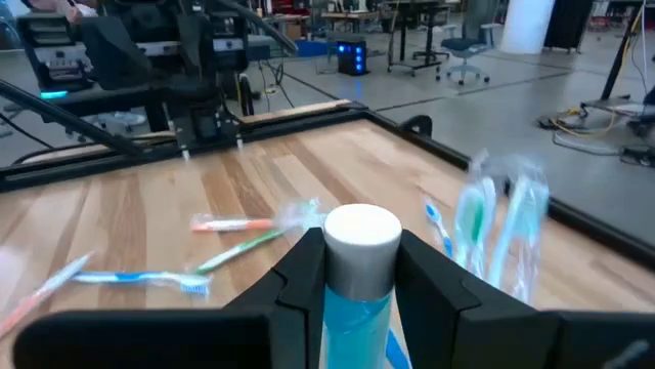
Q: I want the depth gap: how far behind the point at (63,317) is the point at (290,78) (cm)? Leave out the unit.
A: 486.9
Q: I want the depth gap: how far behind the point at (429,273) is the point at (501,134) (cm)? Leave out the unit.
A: 279.2
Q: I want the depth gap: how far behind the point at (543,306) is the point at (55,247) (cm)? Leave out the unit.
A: 10.9
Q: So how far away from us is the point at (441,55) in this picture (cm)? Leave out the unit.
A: 514.5
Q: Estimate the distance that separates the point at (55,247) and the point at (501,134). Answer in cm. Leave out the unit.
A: 311.4
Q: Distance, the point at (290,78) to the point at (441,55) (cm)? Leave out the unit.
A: 237.8
